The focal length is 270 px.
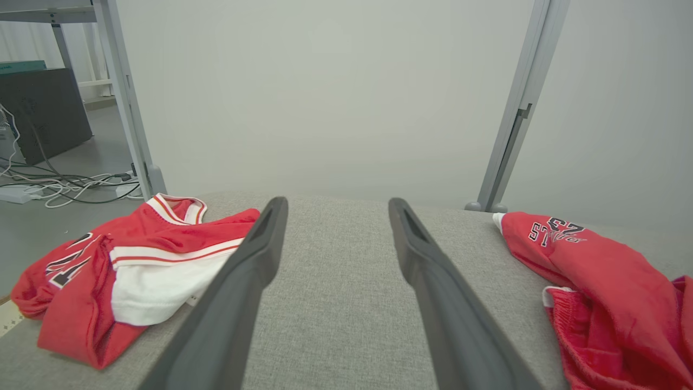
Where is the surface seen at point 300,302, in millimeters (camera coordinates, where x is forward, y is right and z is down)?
(241, -42, 105)

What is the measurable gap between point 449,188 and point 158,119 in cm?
83.5

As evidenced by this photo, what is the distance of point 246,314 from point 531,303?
0.28 meters

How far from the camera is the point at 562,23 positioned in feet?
1.69

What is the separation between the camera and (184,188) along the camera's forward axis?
835 mm

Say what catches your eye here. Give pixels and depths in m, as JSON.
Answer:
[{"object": "garment", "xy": [601, 275], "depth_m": 0.222}, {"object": "jersey", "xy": [124, 260], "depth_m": 0.208}]

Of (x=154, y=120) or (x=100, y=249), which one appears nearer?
(x=100, y=249)

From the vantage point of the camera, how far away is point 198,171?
79.8 centimetres

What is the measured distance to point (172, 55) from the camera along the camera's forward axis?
65.6cm

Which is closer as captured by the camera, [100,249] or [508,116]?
[100,249]

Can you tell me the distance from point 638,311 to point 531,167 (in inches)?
21.56

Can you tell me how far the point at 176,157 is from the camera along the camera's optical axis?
2.587ft

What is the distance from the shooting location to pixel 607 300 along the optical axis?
195 mm

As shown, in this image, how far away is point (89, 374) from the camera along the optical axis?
0.590 ft

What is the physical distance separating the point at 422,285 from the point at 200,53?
2.552 ft

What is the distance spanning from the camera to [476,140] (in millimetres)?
637

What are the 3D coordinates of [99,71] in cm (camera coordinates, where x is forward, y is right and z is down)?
(257.6, -251.9, -118.9)

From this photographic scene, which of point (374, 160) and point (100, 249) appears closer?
point (100, 249)
